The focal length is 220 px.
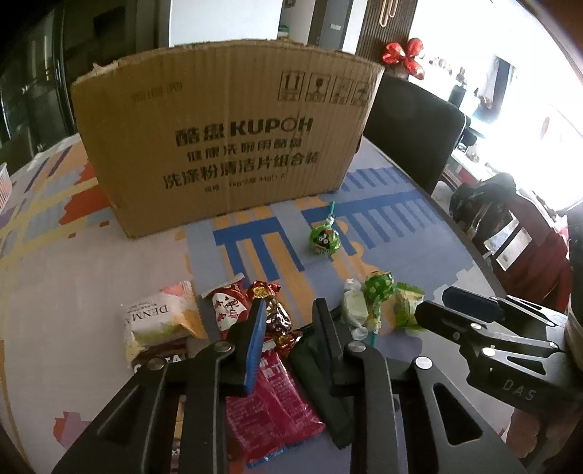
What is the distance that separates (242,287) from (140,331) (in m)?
0.077

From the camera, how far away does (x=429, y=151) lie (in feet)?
1.676

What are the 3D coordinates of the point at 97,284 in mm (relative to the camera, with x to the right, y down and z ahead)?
(-168, 32, 141)

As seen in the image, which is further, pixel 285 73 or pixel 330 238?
pixel 330 238

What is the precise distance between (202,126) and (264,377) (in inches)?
6.30

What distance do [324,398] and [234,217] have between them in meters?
0.168

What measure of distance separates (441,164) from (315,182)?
521 millimetres

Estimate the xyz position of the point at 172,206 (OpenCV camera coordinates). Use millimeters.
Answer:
(-96, -35, 165)

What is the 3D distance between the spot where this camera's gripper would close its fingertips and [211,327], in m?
0.058

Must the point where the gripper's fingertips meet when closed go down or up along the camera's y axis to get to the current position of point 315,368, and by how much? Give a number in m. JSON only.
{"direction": "down", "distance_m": 0.040}

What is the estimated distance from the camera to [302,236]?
0.201m

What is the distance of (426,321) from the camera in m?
0.122

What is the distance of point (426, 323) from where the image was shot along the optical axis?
122 millimetres

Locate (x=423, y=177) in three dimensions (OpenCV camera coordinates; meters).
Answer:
(0.398, -0.208, 0.551)

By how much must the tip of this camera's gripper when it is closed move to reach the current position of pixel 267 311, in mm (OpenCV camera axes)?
(-13, 4, 3)

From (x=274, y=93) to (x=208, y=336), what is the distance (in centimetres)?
16.9

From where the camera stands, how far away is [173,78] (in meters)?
0.087

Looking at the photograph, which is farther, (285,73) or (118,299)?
(118,299)

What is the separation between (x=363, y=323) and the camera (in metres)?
0.151

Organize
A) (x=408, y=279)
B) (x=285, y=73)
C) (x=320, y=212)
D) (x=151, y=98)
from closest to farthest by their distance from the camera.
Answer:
(x=151, y=98), (x=285, y=73), (x=408, y=279), (x=320, y=212)

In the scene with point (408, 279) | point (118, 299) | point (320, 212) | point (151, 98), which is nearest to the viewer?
point (151, 98)

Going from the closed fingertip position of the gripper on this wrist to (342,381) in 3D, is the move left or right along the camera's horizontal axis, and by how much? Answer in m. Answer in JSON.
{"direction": "right", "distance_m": 0.018}

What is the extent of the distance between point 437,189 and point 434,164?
156.2 centimetres

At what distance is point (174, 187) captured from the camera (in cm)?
15.2

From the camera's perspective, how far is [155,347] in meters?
0.119

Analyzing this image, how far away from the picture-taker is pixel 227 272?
0.170 m

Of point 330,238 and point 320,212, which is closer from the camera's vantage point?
point 330,238
